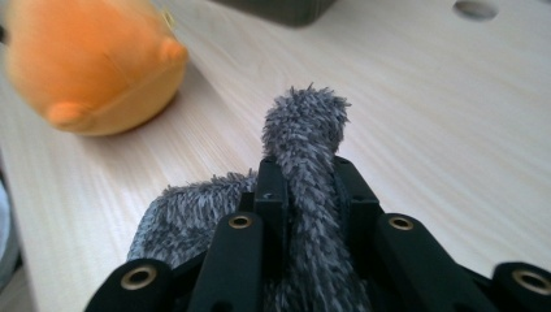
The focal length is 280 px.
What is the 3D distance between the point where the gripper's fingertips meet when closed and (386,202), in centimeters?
12.4

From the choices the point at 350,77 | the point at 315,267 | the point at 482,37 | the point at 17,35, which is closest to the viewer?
the point at 315,267

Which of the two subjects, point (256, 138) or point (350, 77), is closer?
point (256, 138)

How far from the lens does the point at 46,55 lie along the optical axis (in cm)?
18.4

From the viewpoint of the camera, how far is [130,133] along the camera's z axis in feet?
0.83

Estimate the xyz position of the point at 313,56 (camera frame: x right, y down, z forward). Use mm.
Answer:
(42, -107, 305)

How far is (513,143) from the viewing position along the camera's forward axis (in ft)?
0.77

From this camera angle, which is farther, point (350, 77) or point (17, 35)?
point (350, 77)

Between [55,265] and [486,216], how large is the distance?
0.993ft

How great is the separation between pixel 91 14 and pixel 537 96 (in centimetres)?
37.9

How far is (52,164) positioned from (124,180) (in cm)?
6.9

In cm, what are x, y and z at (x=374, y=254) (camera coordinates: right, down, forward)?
(2.4, 2.4, 6.9)

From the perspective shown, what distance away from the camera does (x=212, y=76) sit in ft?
0.96

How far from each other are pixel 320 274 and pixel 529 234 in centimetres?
20.7

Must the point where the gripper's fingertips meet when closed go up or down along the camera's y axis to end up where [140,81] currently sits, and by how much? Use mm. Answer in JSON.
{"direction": "up", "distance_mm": 62}

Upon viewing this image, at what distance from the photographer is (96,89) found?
194 mm

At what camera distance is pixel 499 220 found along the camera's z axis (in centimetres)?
19.8

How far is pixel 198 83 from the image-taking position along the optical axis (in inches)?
11.28

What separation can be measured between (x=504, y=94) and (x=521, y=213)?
0.414 ft

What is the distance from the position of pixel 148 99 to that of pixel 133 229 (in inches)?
4.00

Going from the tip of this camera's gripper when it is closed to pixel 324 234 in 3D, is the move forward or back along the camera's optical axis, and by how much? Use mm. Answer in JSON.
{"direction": "back", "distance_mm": 41}

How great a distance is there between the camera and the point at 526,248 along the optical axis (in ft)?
0.61

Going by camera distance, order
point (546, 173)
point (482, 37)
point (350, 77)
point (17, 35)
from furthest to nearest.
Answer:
point (482, 37) → point (350, 77) → point (546, 173) → point (17, 35)

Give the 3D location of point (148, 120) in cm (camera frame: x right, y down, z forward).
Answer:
(-11.8, -3.3, 26.2)

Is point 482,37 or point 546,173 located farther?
point 482,37

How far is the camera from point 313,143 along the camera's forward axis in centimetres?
8.5

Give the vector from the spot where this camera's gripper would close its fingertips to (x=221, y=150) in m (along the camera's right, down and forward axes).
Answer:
(-0.054, -0.011, 0.127)
